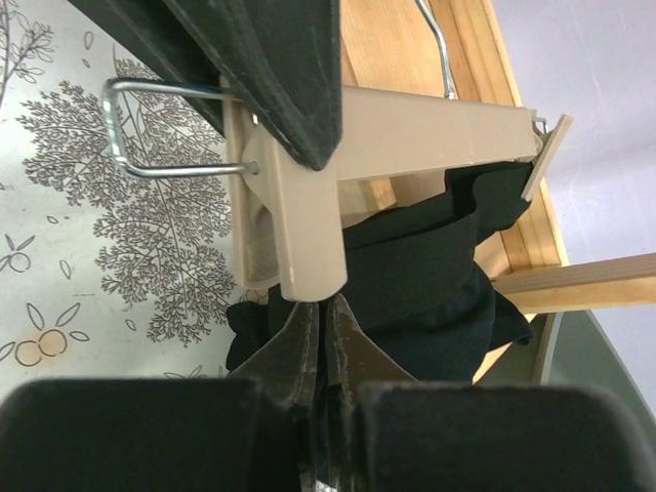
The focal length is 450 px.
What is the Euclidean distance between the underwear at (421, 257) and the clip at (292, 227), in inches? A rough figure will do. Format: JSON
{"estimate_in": 4}

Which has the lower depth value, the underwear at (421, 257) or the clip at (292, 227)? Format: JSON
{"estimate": "clip"}

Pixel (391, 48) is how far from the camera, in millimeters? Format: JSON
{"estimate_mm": 344}

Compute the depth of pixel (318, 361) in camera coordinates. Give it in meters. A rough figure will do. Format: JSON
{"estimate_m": 0.09}

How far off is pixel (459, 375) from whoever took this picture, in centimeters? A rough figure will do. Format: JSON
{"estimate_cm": 22}

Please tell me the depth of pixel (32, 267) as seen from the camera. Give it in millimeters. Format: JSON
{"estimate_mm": 161}

